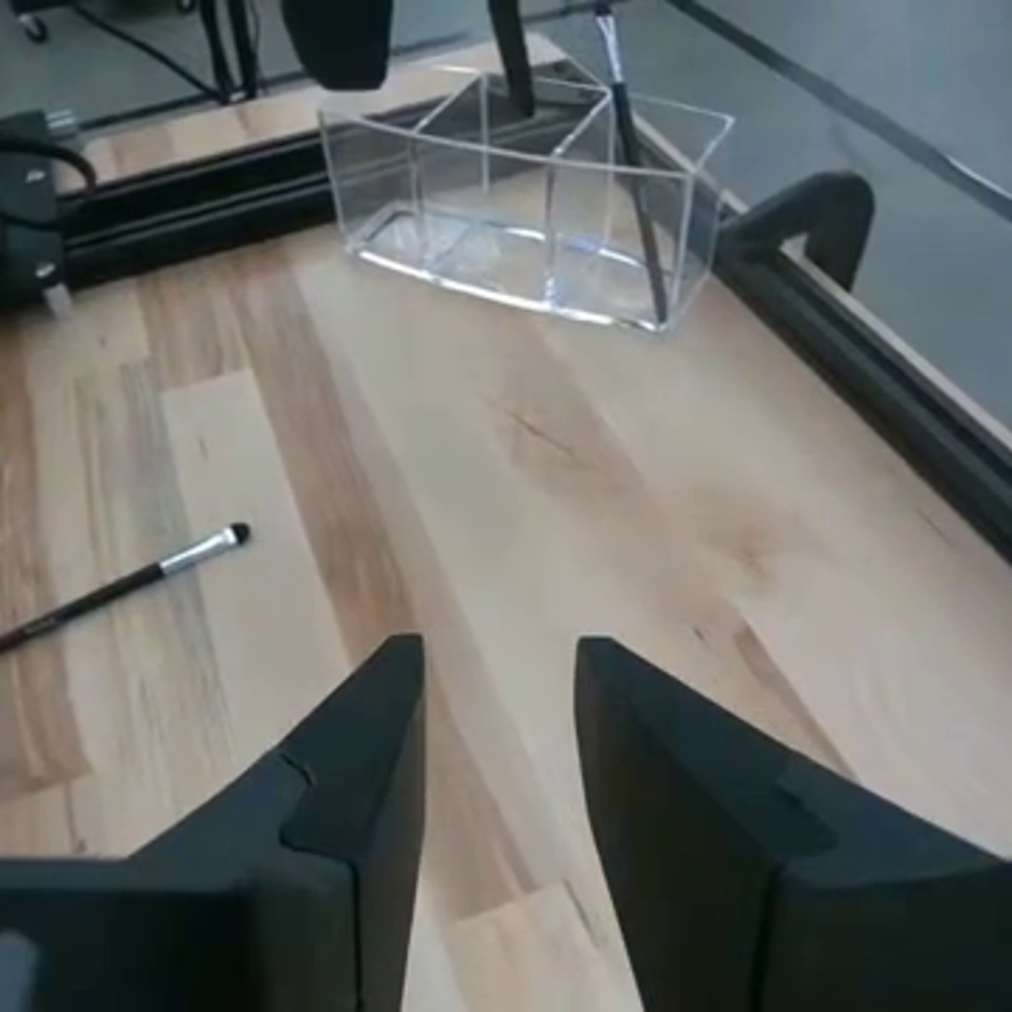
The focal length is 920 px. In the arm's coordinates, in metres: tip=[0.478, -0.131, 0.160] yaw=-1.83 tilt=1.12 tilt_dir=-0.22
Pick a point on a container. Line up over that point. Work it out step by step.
Container: pixel (529, 186)
Going straight down, the gripper lands: below the picture
Offset right in the picture ≈ 0.031 m
Offset up in the picture ≈ 0.312 m
Picture right, in the arm's axes = (cos(yaw), sin(yaw)) = (cos(-1.83), sin(-1.83)) = (-0.256, -0.967)
Picture up, in the arm's axes = (-sin(yaw), cos(yaw)) = (0.967, -0.256)
Move = offset right × picture right + offset up × picture up = 0.031 × (-0.256, -0.967) + 0.312 × (0.967, -0.256) = (0.294, -0.110) m
New position = tip + move = (0.478, -0.131) + (0.294, -0.110) = (0.772, -0.241) m
Length of the move = √(0.294² + (-0.110)²) = 0.314 m
Already lined up (within 0.02 m)? 0.314 ≥ 0.02, so no
